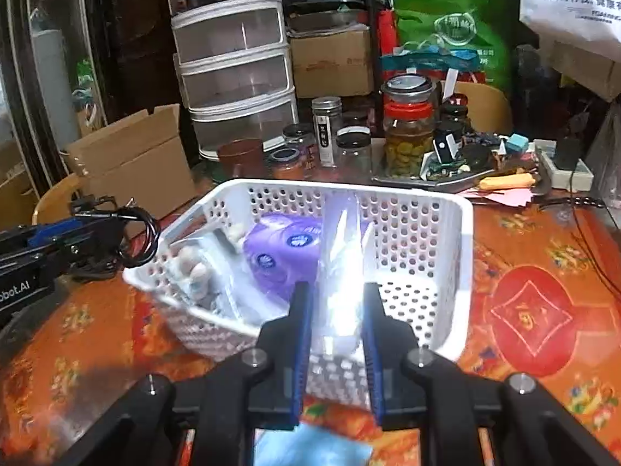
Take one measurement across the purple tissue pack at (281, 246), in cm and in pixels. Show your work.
Physical span ≈ 8.7 cm
Opposite edges: (276, 295), (285, 214)
Apparent span = √((285 - 276)² + (295 - 214)²) = 81 px
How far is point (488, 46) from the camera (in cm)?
87.3
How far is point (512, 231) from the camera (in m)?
0.46
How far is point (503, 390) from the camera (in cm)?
6.1
